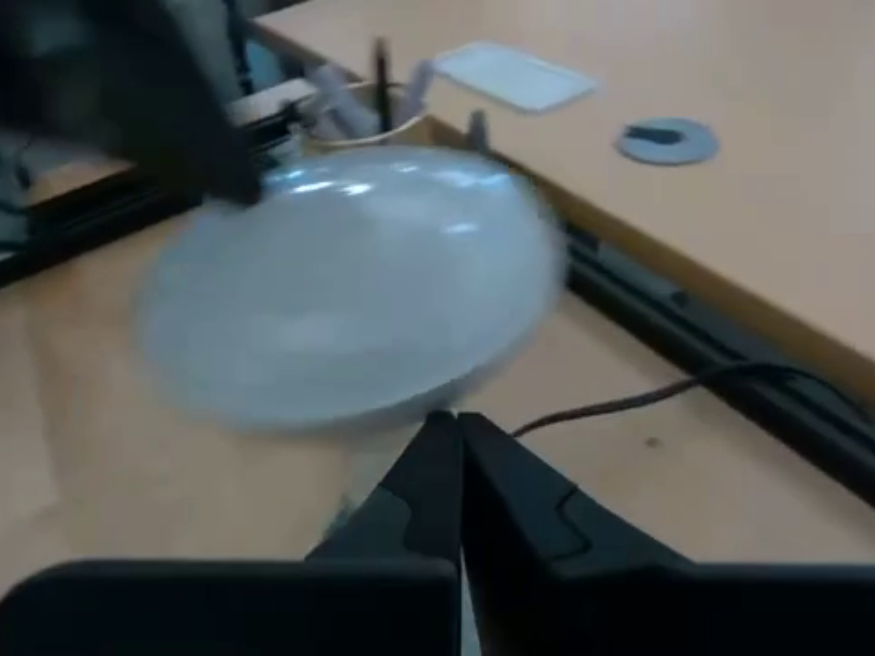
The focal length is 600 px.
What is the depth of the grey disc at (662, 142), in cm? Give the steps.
Actual span: about 7.4 cm
Endpoints: (617, 142), (717, 142)
Apparent span = 717 - 617 = 100 px
Distance from the camera = focal length * actual span / apparent span = 600 * 7.4 / 100 = 44.4 cm
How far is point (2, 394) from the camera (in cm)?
36.0
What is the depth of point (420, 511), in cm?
6.8
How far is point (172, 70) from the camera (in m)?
0.116
